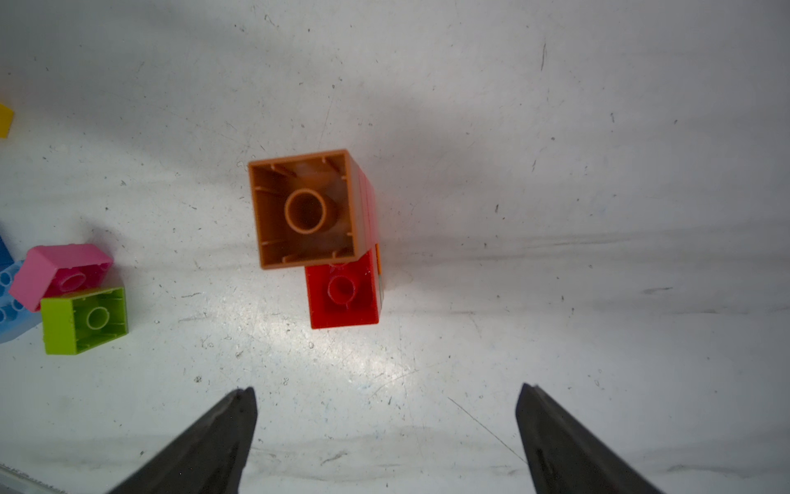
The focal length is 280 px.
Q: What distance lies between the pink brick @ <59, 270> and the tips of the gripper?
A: Distance is 20.6 cm.
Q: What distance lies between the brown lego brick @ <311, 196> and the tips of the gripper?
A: Distance is 7.6 cm.
